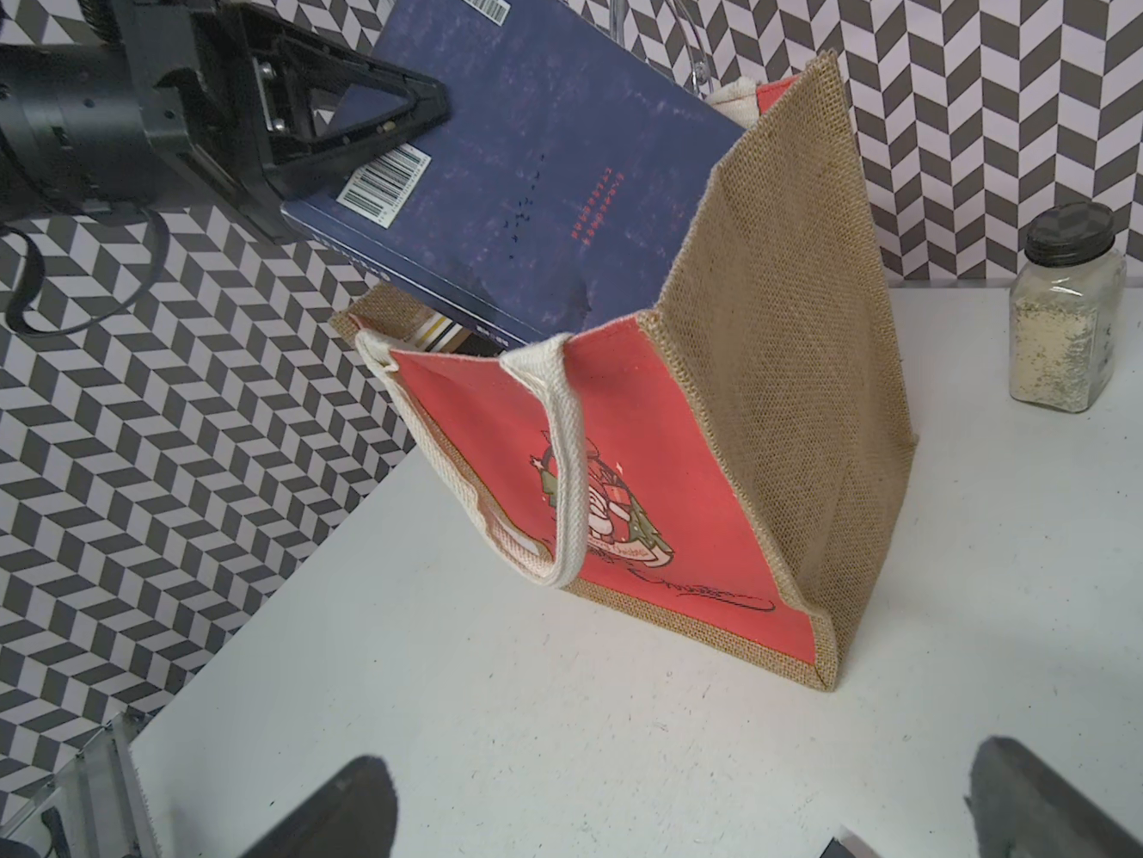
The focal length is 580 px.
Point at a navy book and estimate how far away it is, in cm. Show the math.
Pixel: (525, 218)
Endpoints: (439, 312), (590, 25)
Size in pixels = sqrt((590 - 439)^2 + (312 - 25)^2) = 324 px
True size: about 15.9 cm
Depth = focal length * true size / size in pixels = 580 * 15.9 / 324 = 28.5 cm
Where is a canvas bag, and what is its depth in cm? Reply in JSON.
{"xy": [726, 407], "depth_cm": 22.3}
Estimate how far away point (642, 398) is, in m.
0.216
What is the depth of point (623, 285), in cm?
28.3
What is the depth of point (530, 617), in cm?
44.3
